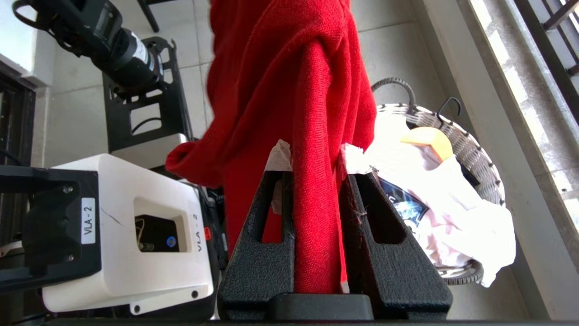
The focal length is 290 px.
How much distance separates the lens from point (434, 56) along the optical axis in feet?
3.40

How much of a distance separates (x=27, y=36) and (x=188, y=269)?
123.9 centimetres

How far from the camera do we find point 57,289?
0.25m

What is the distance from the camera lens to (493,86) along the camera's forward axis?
0.76 metres

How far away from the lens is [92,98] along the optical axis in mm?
1127

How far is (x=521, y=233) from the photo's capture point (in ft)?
2.53

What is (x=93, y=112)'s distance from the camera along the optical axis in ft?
3.63

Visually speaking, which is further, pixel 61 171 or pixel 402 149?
pixel 402 149

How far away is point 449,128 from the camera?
25.48 inches

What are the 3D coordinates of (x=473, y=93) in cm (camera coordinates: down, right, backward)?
(-20.2, 53.4, -85.3)

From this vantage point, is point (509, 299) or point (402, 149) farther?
point (509, 299)

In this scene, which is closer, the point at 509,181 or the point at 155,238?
the point at 155,238

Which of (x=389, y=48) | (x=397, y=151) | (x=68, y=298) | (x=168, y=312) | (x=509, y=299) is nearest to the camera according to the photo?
(x=68, y=298)

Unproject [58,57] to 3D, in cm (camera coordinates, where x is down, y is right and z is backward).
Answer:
(-43.6, -97.1, -119.9)

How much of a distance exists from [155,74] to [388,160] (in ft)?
1.63

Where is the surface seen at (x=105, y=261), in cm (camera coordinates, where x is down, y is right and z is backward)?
(8.9, -16.7, -25.9)

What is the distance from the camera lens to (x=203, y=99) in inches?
42.87

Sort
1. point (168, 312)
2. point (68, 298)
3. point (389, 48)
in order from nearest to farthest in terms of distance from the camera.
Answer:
point (68, 298), point (168, 312), point (389, 48)

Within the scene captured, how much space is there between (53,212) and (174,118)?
314 mm

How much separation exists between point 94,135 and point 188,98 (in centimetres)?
37.4

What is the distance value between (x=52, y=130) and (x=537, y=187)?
5.111 feet

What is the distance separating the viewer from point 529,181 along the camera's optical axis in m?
0.70

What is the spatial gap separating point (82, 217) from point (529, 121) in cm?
87.0
